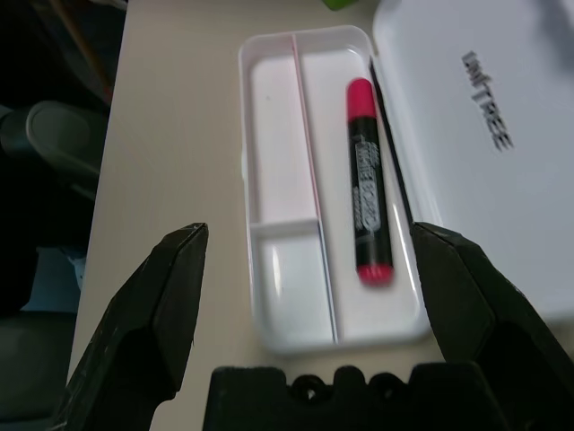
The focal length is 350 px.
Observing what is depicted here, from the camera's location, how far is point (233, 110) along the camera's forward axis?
22.9 cm

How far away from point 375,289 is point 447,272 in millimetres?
81

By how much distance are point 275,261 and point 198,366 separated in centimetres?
6.3

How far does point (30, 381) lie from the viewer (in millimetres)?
307

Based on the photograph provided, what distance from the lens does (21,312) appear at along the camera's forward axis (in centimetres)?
32.7

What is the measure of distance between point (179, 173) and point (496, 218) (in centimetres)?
16.7

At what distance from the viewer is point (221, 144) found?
0.721 ft

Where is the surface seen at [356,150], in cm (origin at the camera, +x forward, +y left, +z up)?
(19.4, -4.1, 3.6)

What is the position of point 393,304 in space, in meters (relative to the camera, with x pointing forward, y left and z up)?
(0.170, -0.054, -0.043)

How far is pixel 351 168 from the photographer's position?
0.634ft

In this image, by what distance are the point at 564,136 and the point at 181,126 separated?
197mm

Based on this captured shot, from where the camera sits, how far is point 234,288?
7.21 inches

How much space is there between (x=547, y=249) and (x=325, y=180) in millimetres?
109

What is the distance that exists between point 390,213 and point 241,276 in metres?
0.086

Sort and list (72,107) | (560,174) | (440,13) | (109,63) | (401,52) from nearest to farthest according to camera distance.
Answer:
(560,174) < (440,13) < (401,52) < (72,107) < (109,63)

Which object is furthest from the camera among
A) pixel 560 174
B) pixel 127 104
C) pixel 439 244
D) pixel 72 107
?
pixel 72 107

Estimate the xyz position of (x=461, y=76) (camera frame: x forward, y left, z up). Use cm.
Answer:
(16.9, -8.7, 6.7)

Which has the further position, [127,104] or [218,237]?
[127,104]

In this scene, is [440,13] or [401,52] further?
[401,52]

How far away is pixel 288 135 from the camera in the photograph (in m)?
0.217

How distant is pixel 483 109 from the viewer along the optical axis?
6.15 inches

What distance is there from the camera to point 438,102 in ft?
0.591

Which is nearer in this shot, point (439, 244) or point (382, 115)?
point (439, 244)
